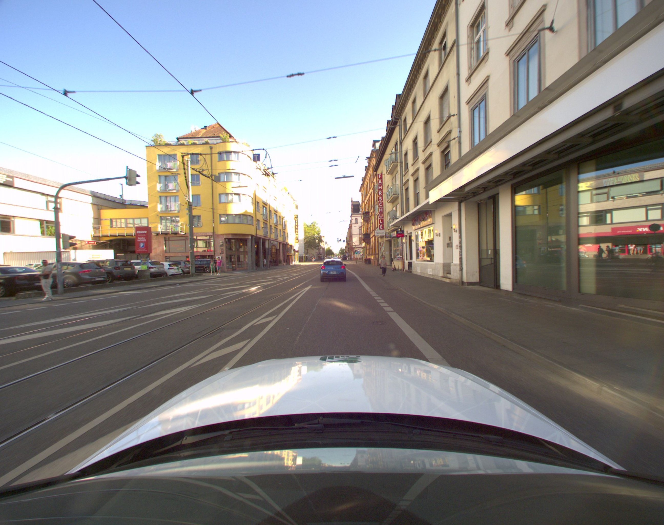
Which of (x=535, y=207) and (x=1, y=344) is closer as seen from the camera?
(x=1, y=344)

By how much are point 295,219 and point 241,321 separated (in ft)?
209

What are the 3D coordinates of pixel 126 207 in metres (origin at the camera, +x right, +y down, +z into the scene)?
(-28.93, -7.25, 34.25)

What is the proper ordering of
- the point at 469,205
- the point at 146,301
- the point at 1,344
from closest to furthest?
the point at 1,344 < the point at 146,301 < the point at 469,205

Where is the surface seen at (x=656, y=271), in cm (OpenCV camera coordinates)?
(598, 19, 464)

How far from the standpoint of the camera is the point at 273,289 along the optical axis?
40.2 feet

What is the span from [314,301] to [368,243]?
39128 mm

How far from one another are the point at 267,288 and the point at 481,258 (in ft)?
33.3

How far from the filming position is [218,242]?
3318cm

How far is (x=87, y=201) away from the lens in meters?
32.9

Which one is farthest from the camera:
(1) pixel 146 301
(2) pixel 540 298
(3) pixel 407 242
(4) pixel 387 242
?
(4) pixel 387 242

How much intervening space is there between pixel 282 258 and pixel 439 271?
44.1 meters

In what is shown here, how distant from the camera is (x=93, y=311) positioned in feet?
26.4

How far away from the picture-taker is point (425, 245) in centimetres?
1795

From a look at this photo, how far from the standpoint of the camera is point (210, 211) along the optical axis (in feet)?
108

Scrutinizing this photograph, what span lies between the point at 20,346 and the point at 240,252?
34.7 m

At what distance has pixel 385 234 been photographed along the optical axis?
2583cm

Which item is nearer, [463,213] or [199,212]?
[463,213]

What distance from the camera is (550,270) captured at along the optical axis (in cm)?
1924

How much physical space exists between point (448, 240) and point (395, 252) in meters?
12.7

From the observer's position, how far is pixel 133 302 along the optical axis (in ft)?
31.2

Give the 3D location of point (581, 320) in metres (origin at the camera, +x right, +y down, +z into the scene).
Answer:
(4.89, 1.16, 4.96)

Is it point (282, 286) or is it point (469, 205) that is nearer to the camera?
point (469, 205)
